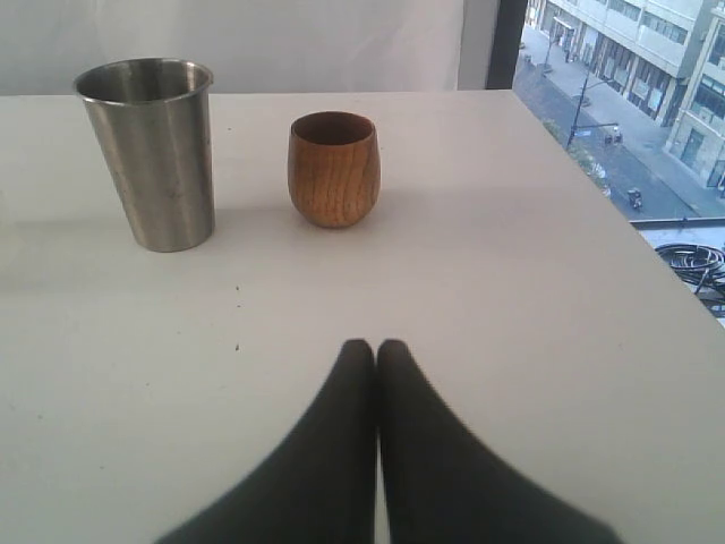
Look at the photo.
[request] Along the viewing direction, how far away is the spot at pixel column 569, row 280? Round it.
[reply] Close to 44 centimeters.
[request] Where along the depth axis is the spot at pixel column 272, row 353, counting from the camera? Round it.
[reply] Somewhere near 36 centimeters.
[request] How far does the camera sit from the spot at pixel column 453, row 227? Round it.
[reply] About 49 centimeters.
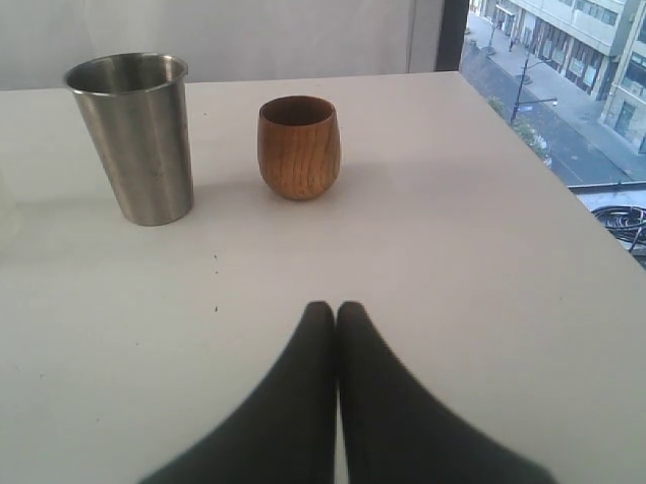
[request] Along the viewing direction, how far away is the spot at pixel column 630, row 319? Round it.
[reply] Close to 37 centimeters.
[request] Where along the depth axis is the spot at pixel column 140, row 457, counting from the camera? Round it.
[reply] Somewhere near 28 centimeters.
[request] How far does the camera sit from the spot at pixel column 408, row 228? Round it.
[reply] About 45 centimeters.
